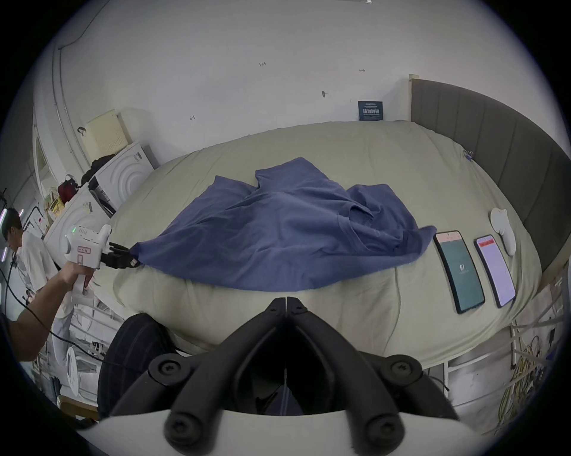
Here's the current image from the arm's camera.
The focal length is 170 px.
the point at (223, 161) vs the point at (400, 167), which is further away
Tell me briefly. Looks like the point at (223, 161).
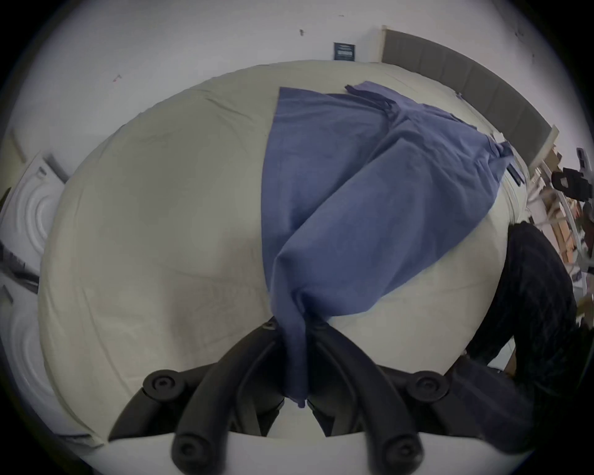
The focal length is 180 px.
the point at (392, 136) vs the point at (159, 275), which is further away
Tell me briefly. Looks like the point at (392, 136).
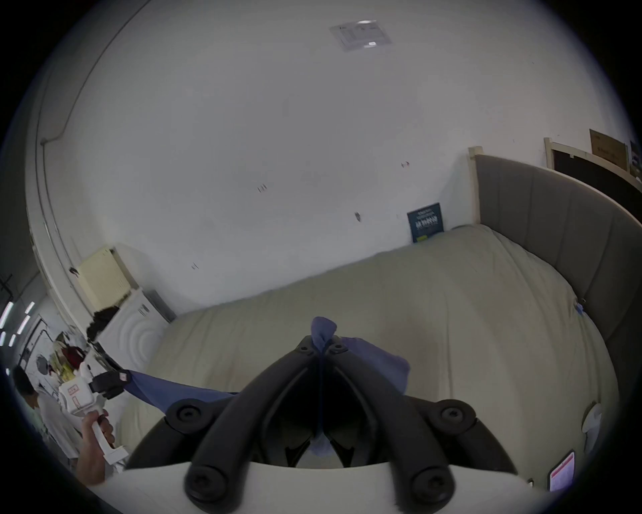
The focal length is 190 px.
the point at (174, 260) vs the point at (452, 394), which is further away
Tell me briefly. Looks like the point at (174, 260).
